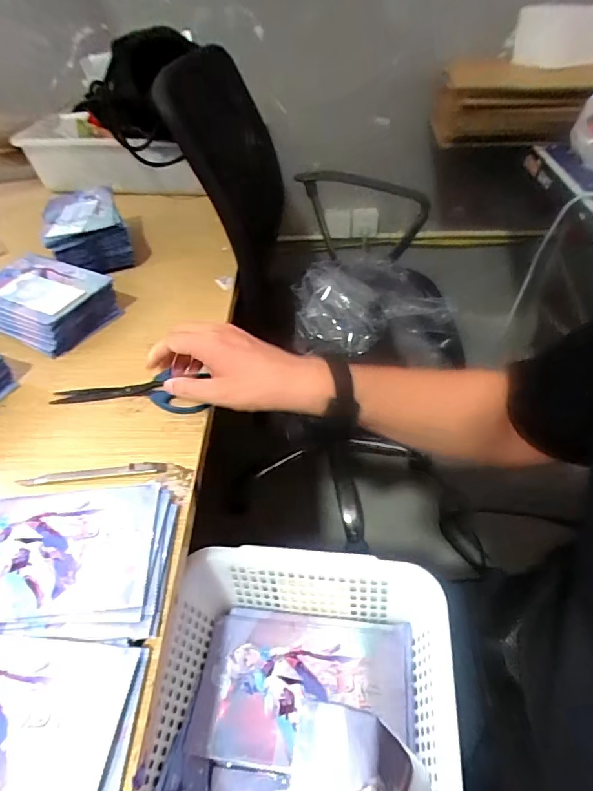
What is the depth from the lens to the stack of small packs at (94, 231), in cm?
79.0
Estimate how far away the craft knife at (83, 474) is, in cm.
47.6
